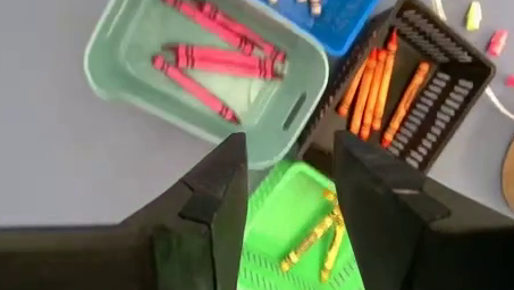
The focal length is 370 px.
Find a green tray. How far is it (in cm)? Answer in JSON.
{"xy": [140, 24], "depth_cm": 28.9}
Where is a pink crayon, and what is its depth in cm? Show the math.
Location: (195, 90)
Edge pixels: (153, 58), (240, 122)
Size in the image = √((240 − 153)² + (122 − 58)²) = 108 px
Physical size ≈ 8.8 cm
Depth = focal length × physical size / size in the image = 370 × 8.8 / 108 = 30.1 cm
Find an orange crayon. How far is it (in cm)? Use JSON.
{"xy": [420, 75], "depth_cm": 34.4}
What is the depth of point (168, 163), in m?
0.321
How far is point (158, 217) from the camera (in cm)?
6.1
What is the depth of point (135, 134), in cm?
31.1
